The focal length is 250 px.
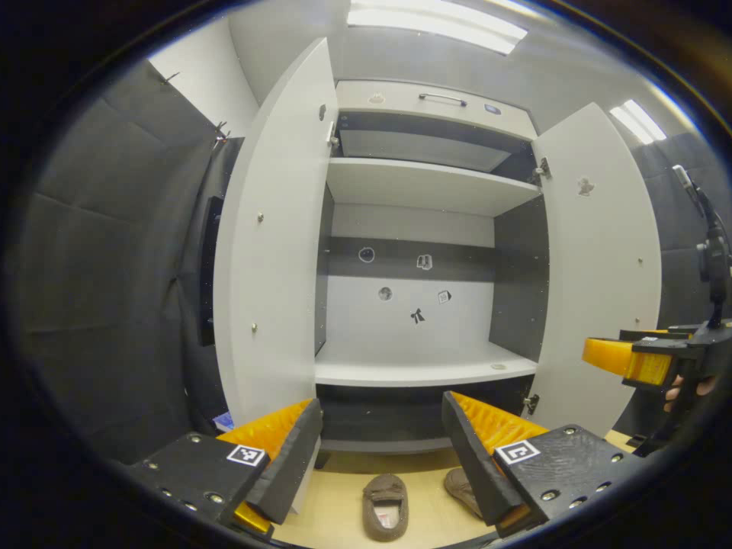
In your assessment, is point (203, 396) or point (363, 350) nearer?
point (363, 350)

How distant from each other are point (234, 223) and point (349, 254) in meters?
0.520

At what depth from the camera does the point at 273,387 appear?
20.3 cm

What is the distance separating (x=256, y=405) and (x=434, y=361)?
0.418 metres

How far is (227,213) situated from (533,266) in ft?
1.941

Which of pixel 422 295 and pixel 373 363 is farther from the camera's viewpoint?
pixel 422 295

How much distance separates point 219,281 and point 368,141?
564 mm

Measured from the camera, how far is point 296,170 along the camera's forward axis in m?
0.246

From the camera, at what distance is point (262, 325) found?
0.630 feet

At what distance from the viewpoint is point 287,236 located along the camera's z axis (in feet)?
0.807

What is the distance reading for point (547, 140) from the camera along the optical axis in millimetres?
366

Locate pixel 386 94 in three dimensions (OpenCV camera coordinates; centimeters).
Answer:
(4.1, -47.6, 41.9)

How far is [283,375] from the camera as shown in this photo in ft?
0.773

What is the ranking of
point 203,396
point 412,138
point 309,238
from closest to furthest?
1. point 309,238
2. point 412,138
3. point 203,396

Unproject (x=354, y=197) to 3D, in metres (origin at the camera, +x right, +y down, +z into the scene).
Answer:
(-0.031, -0.232, 0.621)

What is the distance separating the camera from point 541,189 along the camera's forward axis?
0.432 meters

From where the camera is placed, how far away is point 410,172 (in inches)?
18.19
